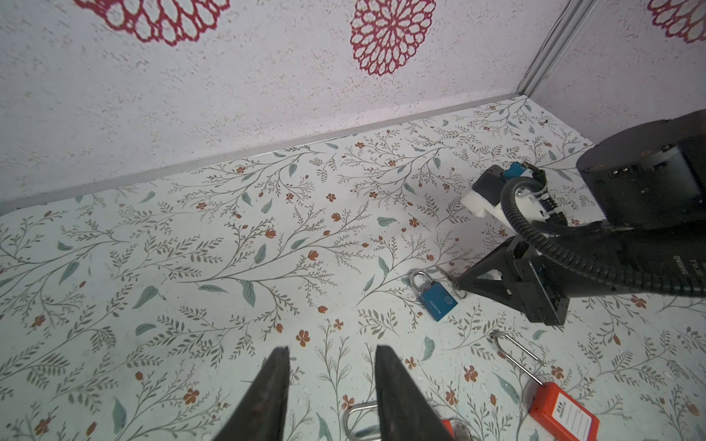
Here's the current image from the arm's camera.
If each object's y is its pixel distance from the top edge of the image, which is nearer zero, the blue padlock located at (x=437, y=300) or the red padlock located at (x=557, y=411)?
A. the blue padlock
B. the red padlock
A
To close the gap between the blue padlock located at (x=437, y=300) and the red padlock located at (x=557, y=411) by moving only the red padlock located at (x=557, y=411), which way should the arm slide it in the image, right or left?
A. left
B. right
A
Which sits closer to the frame's right border: the blue padlock located at (x=437, y=300) or the red padlock located at (x=557, y=411)?
A. the blue padlock
B. the red padlock
B
If someone viewed this photo upside down, would the red padlock located at (x=557, y=411) look higher than the blue padlock located at (x=437, y=300) to them?
A. yes
B. no
A
